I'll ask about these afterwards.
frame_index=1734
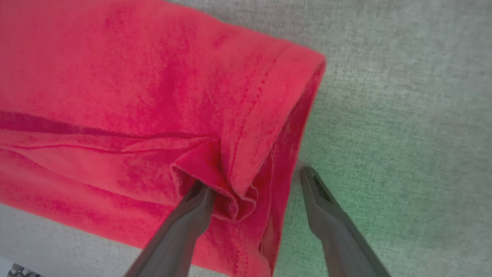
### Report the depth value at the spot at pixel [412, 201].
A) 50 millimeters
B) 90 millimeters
B) 90 millimeters

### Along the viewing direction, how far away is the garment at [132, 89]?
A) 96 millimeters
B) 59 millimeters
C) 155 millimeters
A) 96 millimeters

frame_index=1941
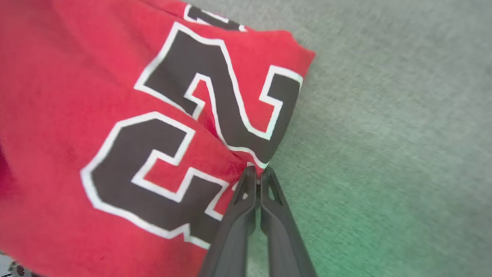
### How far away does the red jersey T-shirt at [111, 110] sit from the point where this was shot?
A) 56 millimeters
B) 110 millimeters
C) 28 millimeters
B) 110 millimeters

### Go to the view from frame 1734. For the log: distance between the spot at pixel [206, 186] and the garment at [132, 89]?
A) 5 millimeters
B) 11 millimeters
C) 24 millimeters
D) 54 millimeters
D) 54 millimeters

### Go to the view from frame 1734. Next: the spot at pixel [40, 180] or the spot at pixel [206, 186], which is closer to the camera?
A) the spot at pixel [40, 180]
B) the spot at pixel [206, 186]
B) the spot at pixel [206, 186]

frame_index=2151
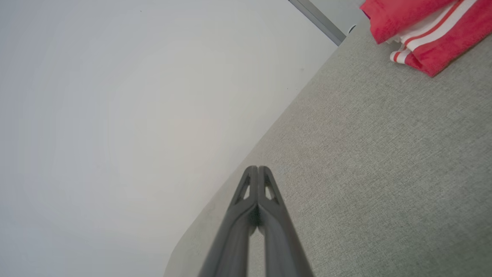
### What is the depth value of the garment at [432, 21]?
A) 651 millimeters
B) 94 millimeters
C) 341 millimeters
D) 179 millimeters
D) 179 millimeters

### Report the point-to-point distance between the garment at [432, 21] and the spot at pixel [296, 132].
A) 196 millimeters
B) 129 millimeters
A) 196 millimeters

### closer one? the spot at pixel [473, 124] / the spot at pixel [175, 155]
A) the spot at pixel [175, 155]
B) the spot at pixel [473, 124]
B) the spot at pixel [473, 124]

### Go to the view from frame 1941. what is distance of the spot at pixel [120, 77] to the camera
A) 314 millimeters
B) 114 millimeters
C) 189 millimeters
B) 114 millimeters

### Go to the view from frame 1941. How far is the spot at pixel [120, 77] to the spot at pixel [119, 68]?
5 millimeters

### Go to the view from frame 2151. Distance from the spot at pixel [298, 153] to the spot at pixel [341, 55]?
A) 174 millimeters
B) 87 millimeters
A) 174 millimeters

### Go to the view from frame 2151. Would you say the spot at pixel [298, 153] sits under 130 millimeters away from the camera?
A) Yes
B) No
B) No

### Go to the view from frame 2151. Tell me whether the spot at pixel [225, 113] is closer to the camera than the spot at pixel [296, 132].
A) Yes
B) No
B) No

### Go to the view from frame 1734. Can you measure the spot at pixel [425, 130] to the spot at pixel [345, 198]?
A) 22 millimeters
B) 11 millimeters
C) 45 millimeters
C) 45 millimeters

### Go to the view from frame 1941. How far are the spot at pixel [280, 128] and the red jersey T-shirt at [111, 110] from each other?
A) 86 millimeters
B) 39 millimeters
A) 86 millimeters

